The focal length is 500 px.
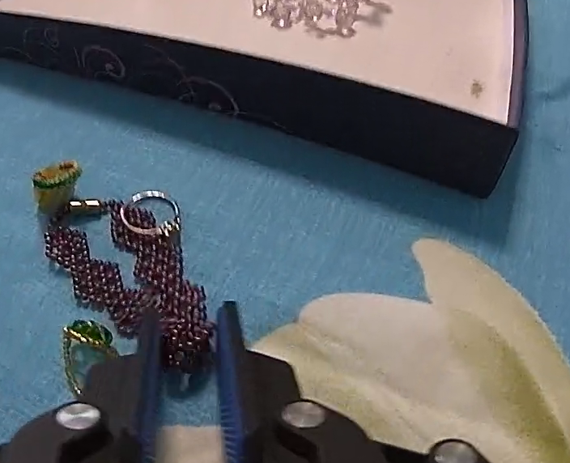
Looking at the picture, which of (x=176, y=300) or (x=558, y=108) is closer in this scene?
(x=176, y=300)

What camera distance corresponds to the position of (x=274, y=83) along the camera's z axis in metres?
0.160

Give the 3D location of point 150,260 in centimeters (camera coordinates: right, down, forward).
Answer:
(-4.0, 0.9, 14.3)

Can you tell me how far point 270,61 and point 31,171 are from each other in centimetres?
9.6

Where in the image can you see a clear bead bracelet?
(312, 0)

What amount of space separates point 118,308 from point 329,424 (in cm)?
7.9

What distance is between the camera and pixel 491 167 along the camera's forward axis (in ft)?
0.487

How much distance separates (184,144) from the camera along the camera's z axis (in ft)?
0.570

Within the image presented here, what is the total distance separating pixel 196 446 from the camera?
114 millimetres

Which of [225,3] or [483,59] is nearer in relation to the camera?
[483,59]

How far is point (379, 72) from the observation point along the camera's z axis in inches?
7.82

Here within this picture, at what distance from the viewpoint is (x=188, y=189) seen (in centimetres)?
16.2

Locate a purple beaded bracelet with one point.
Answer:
[135, 271]

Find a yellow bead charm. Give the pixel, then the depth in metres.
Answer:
[57,183], 0.143 metres

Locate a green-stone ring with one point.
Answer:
(88,339)

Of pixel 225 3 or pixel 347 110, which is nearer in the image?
pixel 347 110

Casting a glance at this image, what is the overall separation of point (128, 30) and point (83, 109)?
0.134 ft

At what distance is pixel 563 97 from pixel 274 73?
13.7cm

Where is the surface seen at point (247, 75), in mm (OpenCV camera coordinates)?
(-12, -52, 161)

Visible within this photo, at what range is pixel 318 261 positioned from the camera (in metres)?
0.146

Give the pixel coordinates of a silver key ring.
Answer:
(151,214)

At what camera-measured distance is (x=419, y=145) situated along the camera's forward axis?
15.5cm

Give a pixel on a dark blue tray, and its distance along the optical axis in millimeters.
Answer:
(262, 109), 171 millimeters
